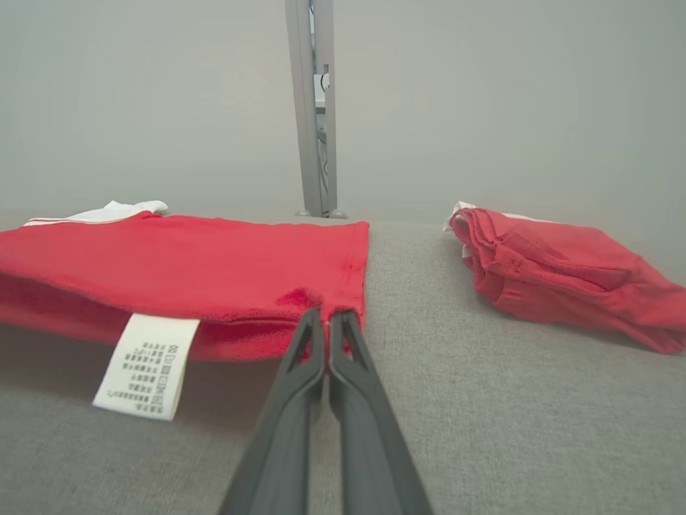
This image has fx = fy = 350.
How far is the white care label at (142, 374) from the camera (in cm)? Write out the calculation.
True size ≈ 2.8 cm
Endpoints: (132, 414), (157, 316)
Size in the image = √((157 − 132)² + (414 − 316)²) = 101 px
Depth = focal length × true size ÷ size in the image = 350 × 2.8 ÷ 101 = 9.7 cm
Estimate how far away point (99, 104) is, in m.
0.697
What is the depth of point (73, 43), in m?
0.638
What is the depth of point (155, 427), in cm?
19.2
